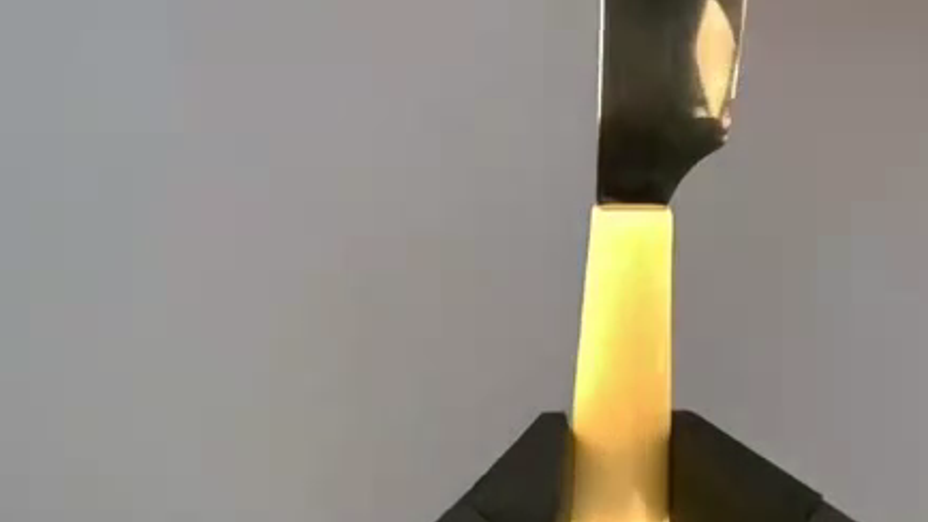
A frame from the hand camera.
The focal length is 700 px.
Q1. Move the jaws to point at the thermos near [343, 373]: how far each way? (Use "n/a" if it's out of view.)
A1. n/a

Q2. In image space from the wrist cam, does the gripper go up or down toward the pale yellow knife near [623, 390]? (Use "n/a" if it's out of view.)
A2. Move up in the image.

